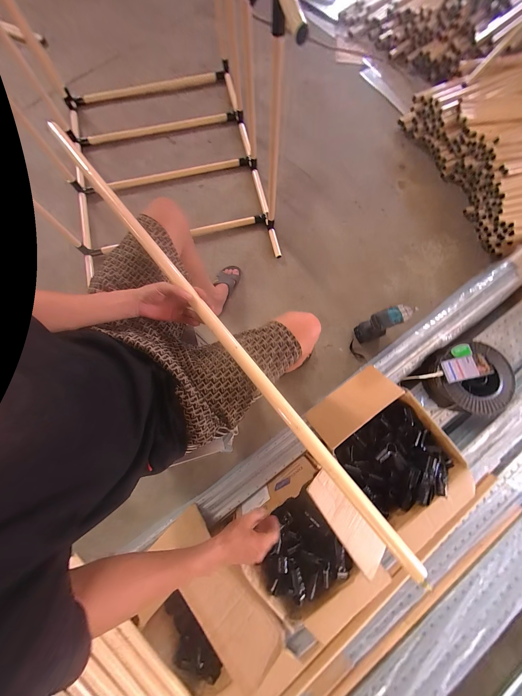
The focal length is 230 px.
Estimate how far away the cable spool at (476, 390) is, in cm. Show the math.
Edges: (422, 381), (515, 381)
Real span ≈ 33.9 cm
Span in pixels = 515 - 422 = 93 px
Depth = focal length × real span / span in pixels = 230 × 33.9 / 93 = 83.8 cm
